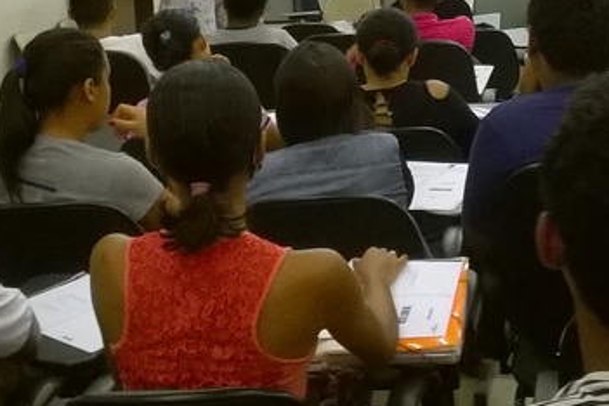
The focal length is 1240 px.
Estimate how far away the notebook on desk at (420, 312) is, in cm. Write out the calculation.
Endpoints: (319, 335), (464, 335)
Actual size ~ 23.0 cm
Size in the image = 464 - 319 = 145 px
Depth = focal length * actual size / size in the image = 1240 * 23.0 / 145 = 196.7 cm
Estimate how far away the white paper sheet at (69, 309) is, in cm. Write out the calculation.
Endpoints: (65, 280), (93, 353)
Actual size ~ 13.2 cm
Size in the image = sqrt((93 - 65)**2 + (353 - 280)**2) = 78 px
Depth = focal length * actual size / size in the image = 1240 * 13.2 / 78 = 209.8 cm
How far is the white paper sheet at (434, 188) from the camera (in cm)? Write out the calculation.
Endpoints: (407, 165), (468, 165)
Actual size ~ 13.7 cm
Size in the image = 468 - 407 = 61 px
Depth = focal length * actual size / size in the image = 1240 * 13.7 / 61 = 278.5 cm
